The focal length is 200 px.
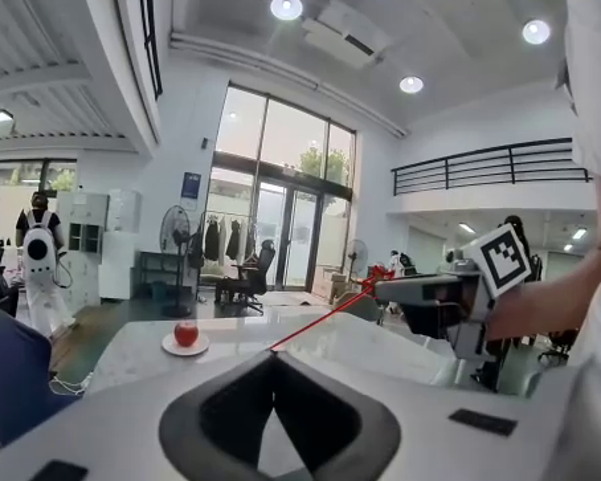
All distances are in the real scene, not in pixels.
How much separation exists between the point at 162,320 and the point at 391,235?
5.638 m

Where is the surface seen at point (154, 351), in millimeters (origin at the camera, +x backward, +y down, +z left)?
(-445, 330, 427)

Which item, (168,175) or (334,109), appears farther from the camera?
(334,109)

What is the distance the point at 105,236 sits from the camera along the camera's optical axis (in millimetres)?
2054

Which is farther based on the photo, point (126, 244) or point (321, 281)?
point (321, 281)

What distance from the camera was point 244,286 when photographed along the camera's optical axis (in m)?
2.687

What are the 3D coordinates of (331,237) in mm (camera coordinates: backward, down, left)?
(-4958, -69, -767)

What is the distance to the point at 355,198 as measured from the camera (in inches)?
198.98

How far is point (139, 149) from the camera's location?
2386mm

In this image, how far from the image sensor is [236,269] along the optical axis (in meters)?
3.653

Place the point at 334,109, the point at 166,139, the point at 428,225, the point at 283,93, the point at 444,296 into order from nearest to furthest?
the point at 444,296
the point at 166,139
the point at 283,93
the point at 334,109
the point at 428,225

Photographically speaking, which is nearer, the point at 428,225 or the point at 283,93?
the point at 283,93

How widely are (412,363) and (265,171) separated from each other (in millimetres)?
4052

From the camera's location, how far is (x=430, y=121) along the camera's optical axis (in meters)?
4.599

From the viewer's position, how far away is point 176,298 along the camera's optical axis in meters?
2.282

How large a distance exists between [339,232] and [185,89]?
15.083 feet

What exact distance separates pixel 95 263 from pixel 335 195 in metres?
5.005

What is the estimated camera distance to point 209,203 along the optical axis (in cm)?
348.2

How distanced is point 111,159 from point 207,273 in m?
2.671

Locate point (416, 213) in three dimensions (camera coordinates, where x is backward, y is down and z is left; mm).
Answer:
(-5018, -717, -3042)

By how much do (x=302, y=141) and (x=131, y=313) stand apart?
4.736 meters

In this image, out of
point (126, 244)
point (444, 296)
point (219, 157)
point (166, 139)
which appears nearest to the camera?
point (444, 296)

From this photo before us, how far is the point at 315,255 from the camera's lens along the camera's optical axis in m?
4.684
